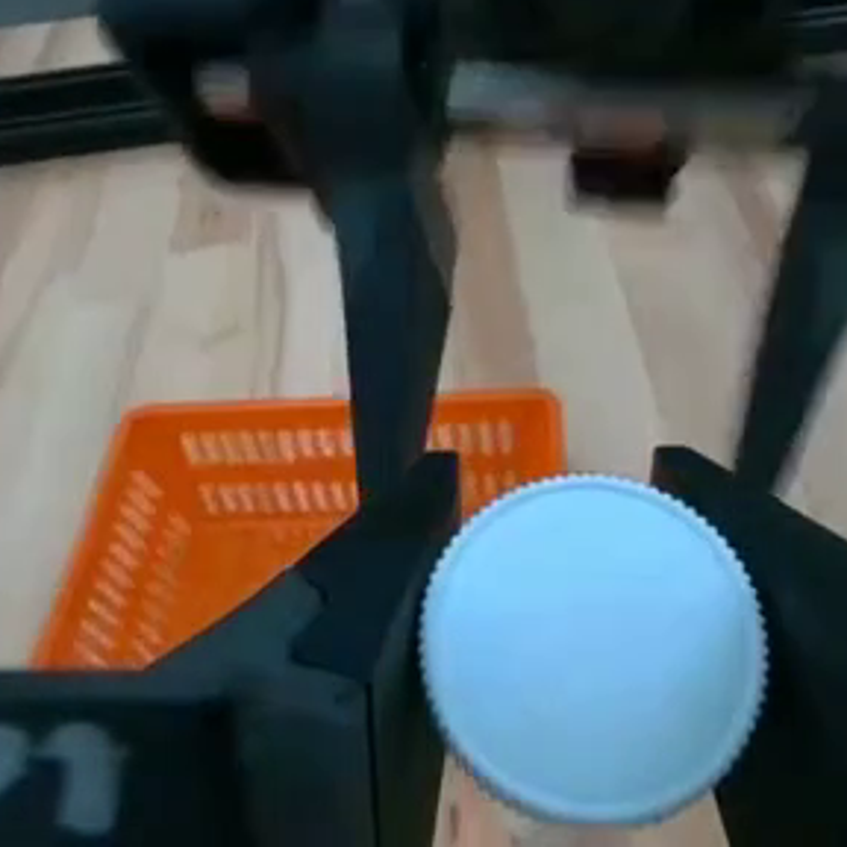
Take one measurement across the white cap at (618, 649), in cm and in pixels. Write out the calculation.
True size ≈ 2.5 cm
Edge pixels: (422, 649), (763, 649)
Size in the image = 763 - 422 = 341 px
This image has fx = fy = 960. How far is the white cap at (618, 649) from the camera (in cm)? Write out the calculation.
Distance = focal length · true size / size in the image = 960 · 2.5 / 341 = 7.0 cm
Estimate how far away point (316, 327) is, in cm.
43.6
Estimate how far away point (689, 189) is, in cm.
48.3
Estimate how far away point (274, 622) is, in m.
0.07
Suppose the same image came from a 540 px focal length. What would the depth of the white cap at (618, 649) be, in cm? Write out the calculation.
Distance = focal length · true size / size in the image = 540 · 2.5 / 341 = 4.0 cm
